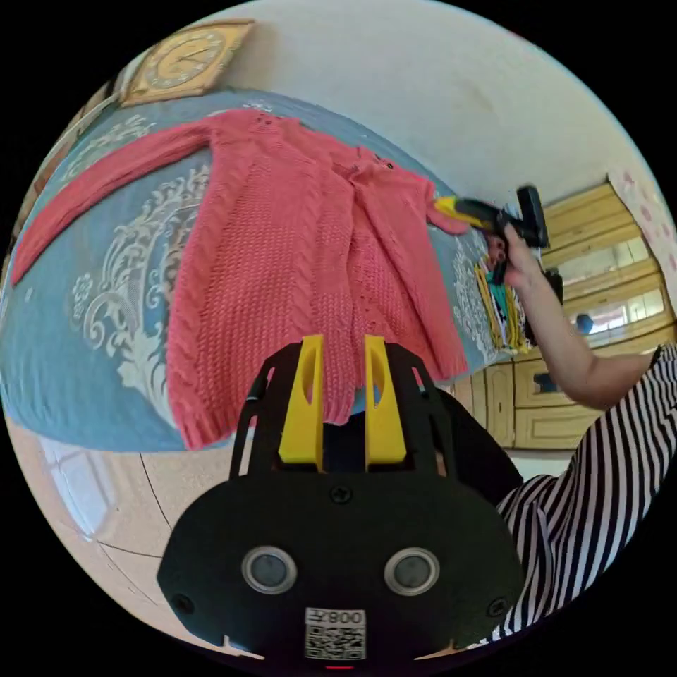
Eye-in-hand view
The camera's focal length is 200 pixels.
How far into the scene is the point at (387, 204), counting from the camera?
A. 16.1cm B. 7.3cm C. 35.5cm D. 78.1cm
C
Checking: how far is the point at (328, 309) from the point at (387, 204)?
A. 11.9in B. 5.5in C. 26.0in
A
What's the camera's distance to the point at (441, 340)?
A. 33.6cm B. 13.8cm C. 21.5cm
A
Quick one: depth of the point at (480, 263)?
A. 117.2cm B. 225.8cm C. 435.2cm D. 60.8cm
D
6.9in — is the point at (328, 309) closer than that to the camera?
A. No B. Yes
A
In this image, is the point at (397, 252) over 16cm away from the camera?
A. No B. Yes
B
